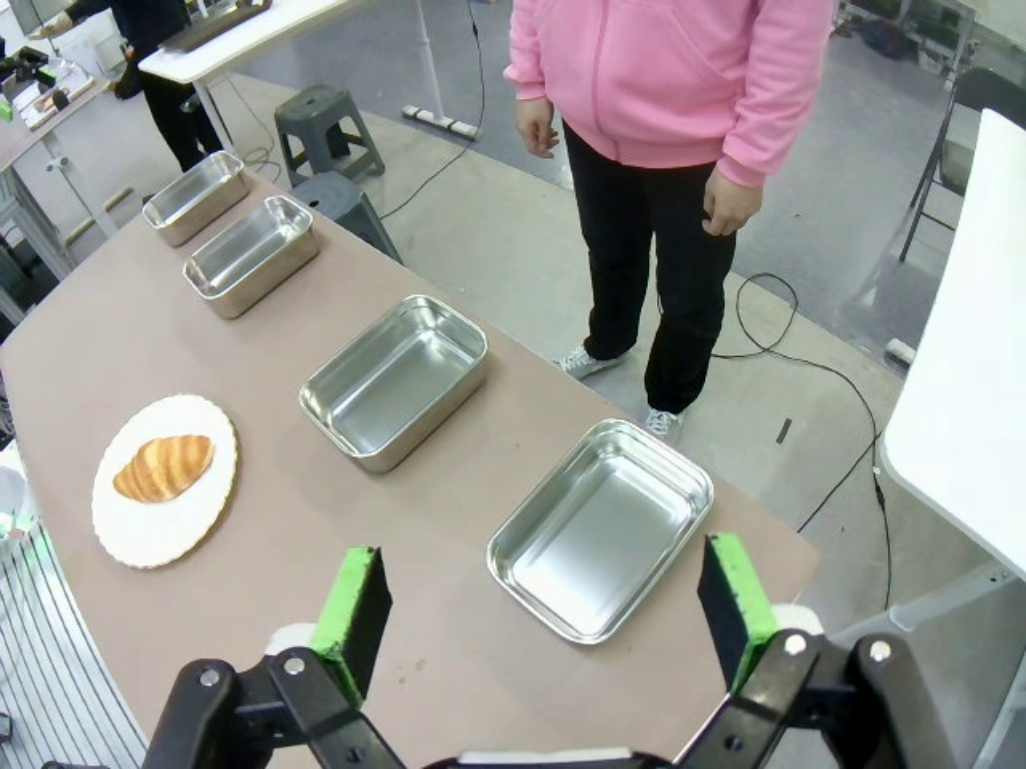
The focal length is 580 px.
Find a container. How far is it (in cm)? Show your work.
Position in the image: (597, 535)
Opposite edges: (532, 611), (668, 448)
Apparent span = sqrt((668 - 532)^2 + (611 - 448)^2) = 212 px
Physical span: about 18.4 cm
Depth = focal length * physical span / apparent span = 580 * 18.4 / 212 = 50.3 cm
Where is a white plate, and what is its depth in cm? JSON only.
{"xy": [145, 535], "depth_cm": 54.6}
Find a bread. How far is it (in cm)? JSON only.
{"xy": [165, 465], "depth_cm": 55.6}
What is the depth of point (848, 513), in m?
1.356
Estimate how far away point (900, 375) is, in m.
1.546
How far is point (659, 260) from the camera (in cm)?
110.5
